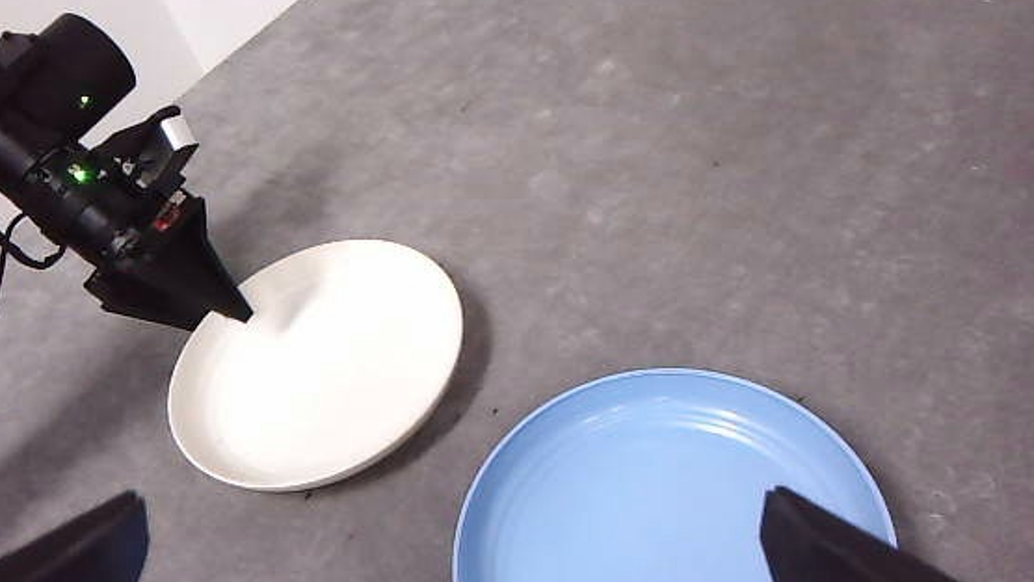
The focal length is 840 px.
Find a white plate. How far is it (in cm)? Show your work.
Location: (287, 400)
Edge pixels: (208, 471), (429, 261)
Size in the image = √((429 − 208)² + (471 − 261)²) = 305 px
True size ≈ 19.4 cm
Distance from the camera = focal length × true size ÷ size in the image = 840 × 19.4 ÷ 305 = 53.4 cm
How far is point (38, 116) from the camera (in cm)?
48.1
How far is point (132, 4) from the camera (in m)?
1.42
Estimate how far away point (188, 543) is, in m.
0.50
